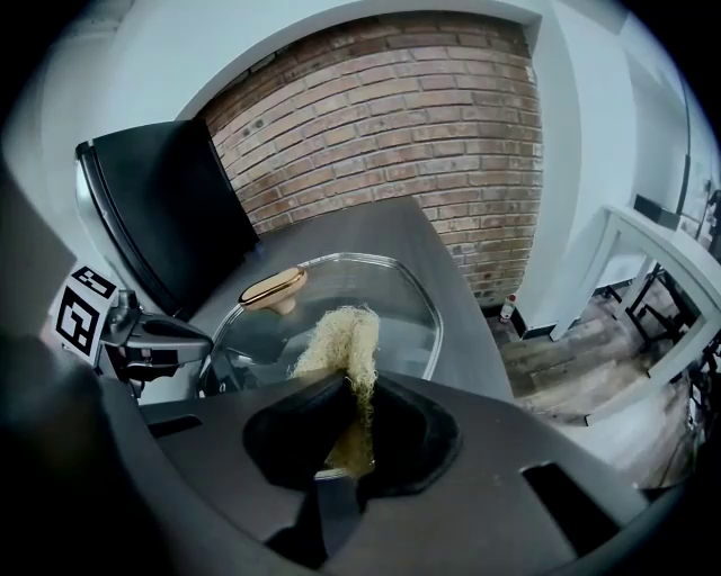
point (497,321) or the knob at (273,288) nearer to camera the knob at (273,288)
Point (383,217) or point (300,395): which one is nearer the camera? point (300,395)
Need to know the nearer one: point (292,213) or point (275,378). point (275,378)
